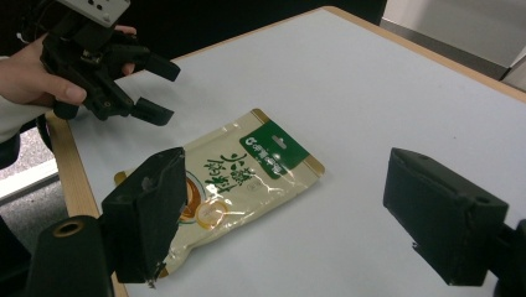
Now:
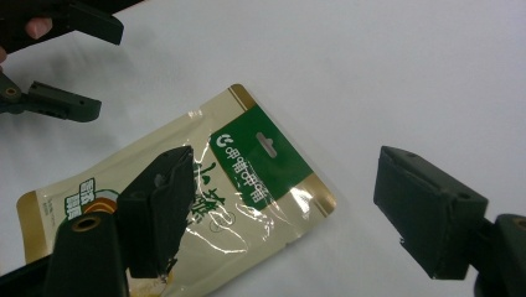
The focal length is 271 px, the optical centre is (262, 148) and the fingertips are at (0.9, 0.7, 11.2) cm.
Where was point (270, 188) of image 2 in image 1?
[283, 165]
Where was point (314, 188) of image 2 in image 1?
[310, 163]
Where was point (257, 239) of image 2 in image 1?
[277, 193]
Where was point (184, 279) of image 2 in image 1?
[234, 215]
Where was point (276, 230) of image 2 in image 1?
[288, 188]
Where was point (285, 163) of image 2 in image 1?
[292, 151]
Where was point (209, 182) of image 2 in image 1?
[243, 164]
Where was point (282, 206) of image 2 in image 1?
[291, 174]
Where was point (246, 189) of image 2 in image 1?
[268, 167]
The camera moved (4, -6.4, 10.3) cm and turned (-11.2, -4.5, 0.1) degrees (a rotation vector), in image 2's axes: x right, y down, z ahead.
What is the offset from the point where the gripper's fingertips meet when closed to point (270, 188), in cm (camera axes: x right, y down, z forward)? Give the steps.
Match in image 1: (283, 165)
Lens distortion: small
Corrected for the turn = (283, 165) rotated by (11.2, 4.5, -0.1) degrees = (305, 112)
Parallax in y = 112 - 188 = -76 px
Pixels from centre = 112 - 148 = -36 px
Depth = (focal length * move down - pixels from centre * move ahead) / parallax = (271 * (-6.4) - (-36) * 10.3) / (-76) = (-1734.4 - (-370.8)) / (-76) = -1363.6 / (-76) = 17.9 cm
Right of the camera = (x - centre x) * depth / focal length = (270 - 262) * 17.9 / 271 = 0.5 cm
Down from the camera = (y - centre y) * depth / focal length = (188 - 148) * 17.9 / 271 = 2.6 cm
From the fingertips = (right, down, depth) - fingertips = (0.5, 2.6, 17.9) - (0.9, 0.7, 11.2) = (-0.4, 1.9, 6.7) cm
Is that point where the fingertips would close? no
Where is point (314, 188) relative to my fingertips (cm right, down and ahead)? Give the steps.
Match in image 1: (310, 163)
Lens distortion: small
Corrected for the turn = (310, 163) rotated by (11.2, 4.5, -0.1) degrees = (333, 109)
Parallax in y = 109 - 188 = -79 px
Pixels from centre = 109 - 148 = -39 px
Depth = (focal length * move down - pixels from centre * move ahead) / parallax = (271 * (-6.4) - (-39) * 10.3) / (-79) = (-1734.4 - (-401.7)) / (-79) = -1332.7 / (-79) = 16.9 cm
Right of the camera = (x - centre x) * depth / focal length = (314 - 262) * 16.9 / 271 = 3.2 cm
Down from the camera = (y - centre y) * depth / focal length = (188 - 148) * 16.9 / 271 = 2.5 cm
From the fingertips = (right, down, depth) - fingertips = (3.2, 2.5, 16.9) - (0.9, 0.7, 11.2) = (2.3, 1.8, 5.7) cm
Is that point where the fingertips would close? no
